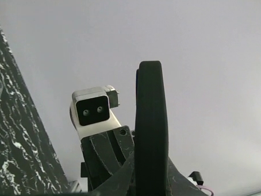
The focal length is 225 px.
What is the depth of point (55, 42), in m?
0.74
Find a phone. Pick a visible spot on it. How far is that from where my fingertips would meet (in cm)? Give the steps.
Where the fingertips would meet: pixel (152, 157), depth ≈ 14.9 cm
Phone: pixel (150, 103), depth ≈ 9.0 cm
Forward = object depth − fingertip depth = 9.0 − 14.9 = -5.9 cm
Right of the fingertips ≈ 0.0 cm
Down from the fingertips ≈ -2.9 cm
Distance = √(forward² + right² + down²) = √((-5.9)² + 0.0² + (-2.9)²) = 6.6 cm
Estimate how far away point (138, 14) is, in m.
0.74
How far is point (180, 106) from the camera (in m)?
0.84
